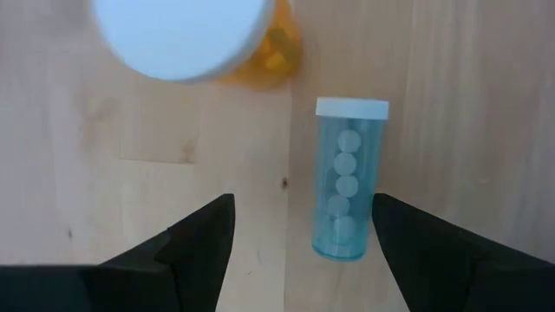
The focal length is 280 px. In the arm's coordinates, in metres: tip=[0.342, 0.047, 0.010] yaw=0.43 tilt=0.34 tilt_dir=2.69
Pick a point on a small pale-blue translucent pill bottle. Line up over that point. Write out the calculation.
Small pale-blue translucent pill bottle: at (348, 190)
Going straight down, the gripper lands at: (311, 197)
Gap right in the picture ≈ 0.016 m
Gap up in the picture ≈ 0.009 m
Picture right, in the arm's axes = (cos(yaw), sin(yaw)) = (cos(0.43), sin(0.43)) = (0.909, 0.417)
Picture up, in the arm's axes = (-sin(yaw), cos(yaw)) = (-0.417, 0.909)
Move = gap right × picture right + gap up × picture up = 0.016 × (0.909, 0.417) + 0.009 × (-0.417, 0.909) = (0.011, 0.015) m
Target = tip + move = (0.342, 0.047) + (0.011, 0.015) = (0.353, 0.062) m
Distance to move = √(0.011² + 0.015²) = 0.019 m
Lined up before moving (within 0.02 m)? 0.019 < 0.02, so yes
